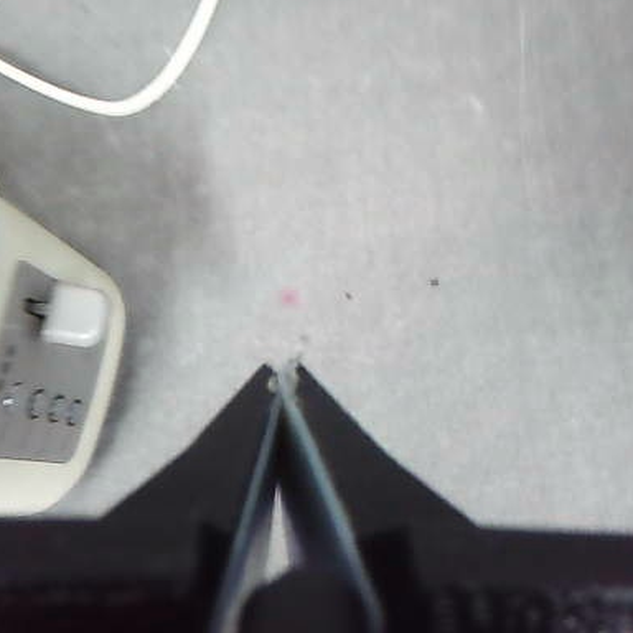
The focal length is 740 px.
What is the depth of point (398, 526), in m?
0.078
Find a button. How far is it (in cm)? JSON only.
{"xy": [70, 317], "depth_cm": 31.5}
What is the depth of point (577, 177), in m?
0.456
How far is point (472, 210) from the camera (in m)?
0.458
